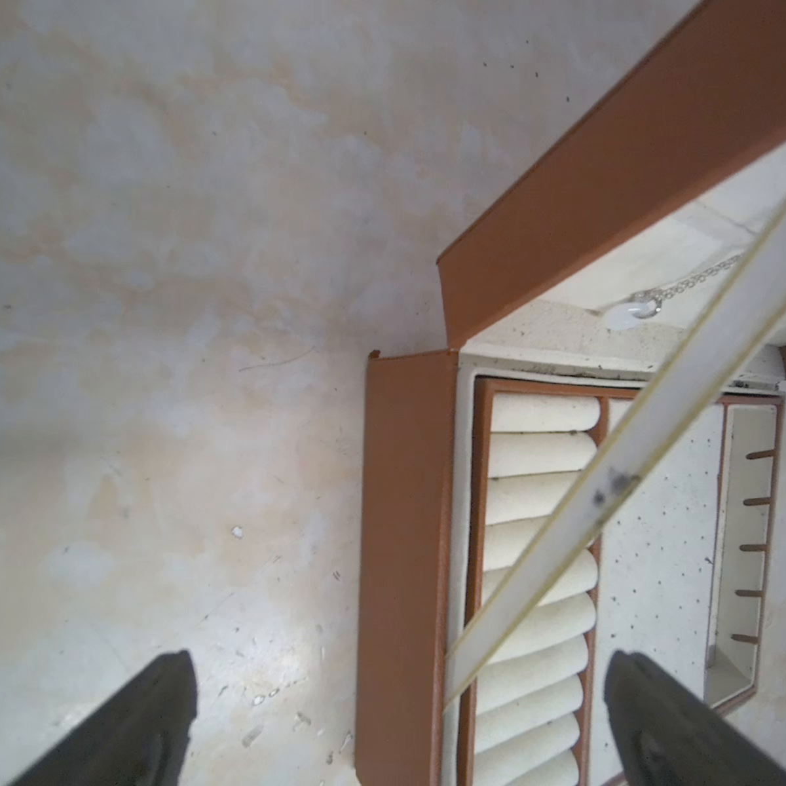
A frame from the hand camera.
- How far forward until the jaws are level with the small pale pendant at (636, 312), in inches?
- 3 inches along the approach axis.
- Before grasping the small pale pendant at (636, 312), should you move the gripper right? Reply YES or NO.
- YES
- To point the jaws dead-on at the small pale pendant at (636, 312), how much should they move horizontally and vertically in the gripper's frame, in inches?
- Move 3 inches to the right and 2 inches up.
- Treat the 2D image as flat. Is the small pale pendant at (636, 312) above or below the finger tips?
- The small pale pendant at (636, 312) appears above the finger tips in the 2D image.
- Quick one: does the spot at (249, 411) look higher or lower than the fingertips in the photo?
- The spot at (249, 411) is higher in the photo.
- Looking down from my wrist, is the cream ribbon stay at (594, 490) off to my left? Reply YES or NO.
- NO
